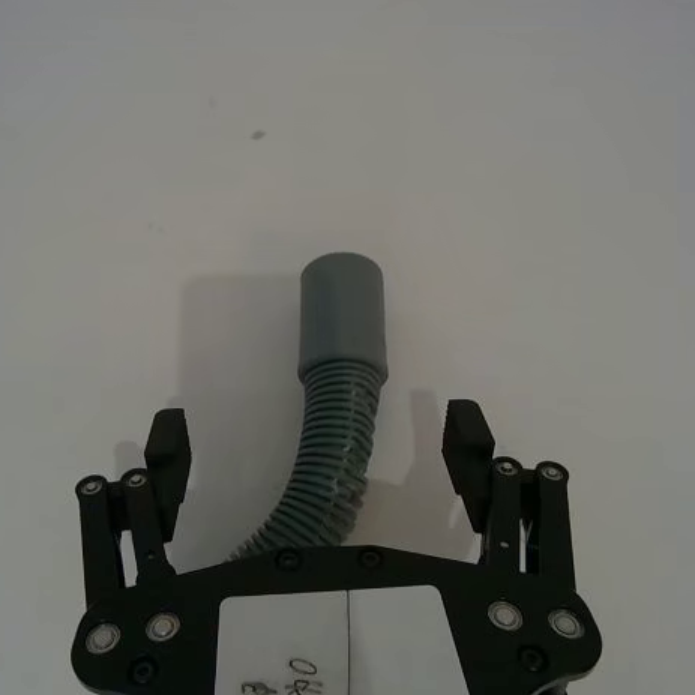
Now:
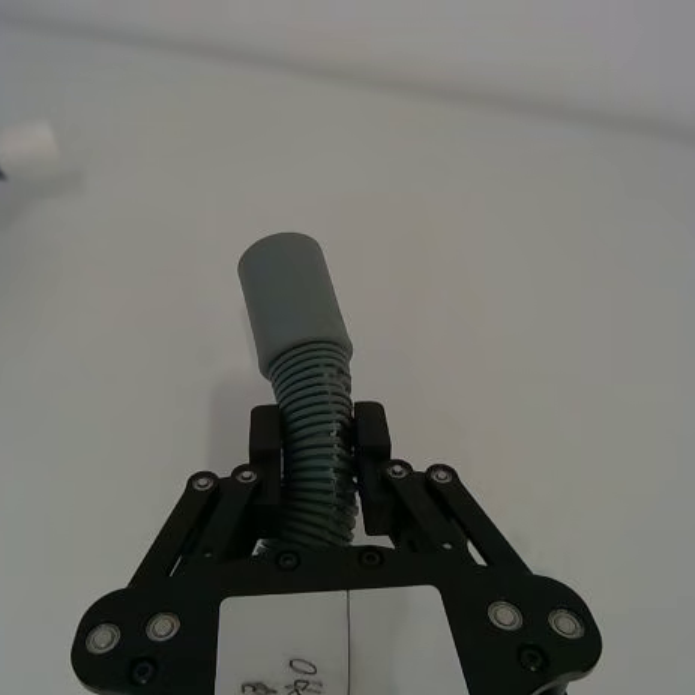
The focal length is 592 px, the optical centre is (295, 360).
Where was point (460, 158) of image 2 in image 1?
[443, 87]
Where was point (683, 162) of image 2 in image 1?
[683, 88]
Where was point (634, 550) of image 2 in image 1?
[625, 505]
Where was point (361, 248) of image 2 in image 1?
[337, 190]
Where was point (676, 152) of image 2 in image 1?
[675, 76]
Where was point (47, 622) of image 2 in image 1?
[15, 602]
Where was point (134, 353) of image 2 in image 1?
[95, 312]
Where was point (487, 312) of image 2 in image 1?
[473, 258]
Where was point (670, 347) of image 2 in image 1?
[665, 291]
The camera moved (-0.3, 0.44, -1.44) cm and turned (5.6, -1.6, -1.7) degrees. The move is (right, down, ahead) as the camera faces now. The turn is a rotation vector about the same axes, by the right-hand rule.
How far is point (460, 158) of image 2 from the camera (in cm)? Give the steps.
In image 1: (443, 87)
Lens distortion: small
With the camera's turn undone = (443, 87) rotated by (-5.6, 1.6, 1.7) degrees = (462, 157)
Parallax in x = 462 − 460 = 2 px, too small to triangulate
Estimated depth ≈ 27.0 cm
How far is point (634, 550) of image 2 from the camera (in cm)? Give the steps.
In image 1: (625, 505)
Lens distortion: small
With the camera's turn undone = (625, 505) rotated by (-5.6, 1.6, 1.7) degrees = (652, 582)
Parallax in y = 582 − 550 = 32 px
Pixels from centre = 582 − 360 = 222 px
Depth = (focal length × move down − pixels from centre × move ahead) / parallax = (592 × 0.44 − 222 × (-1.44)) / 32 = (260.48 − (-319.68)) / 32 = 580.16 / 32 = 18.1 cm
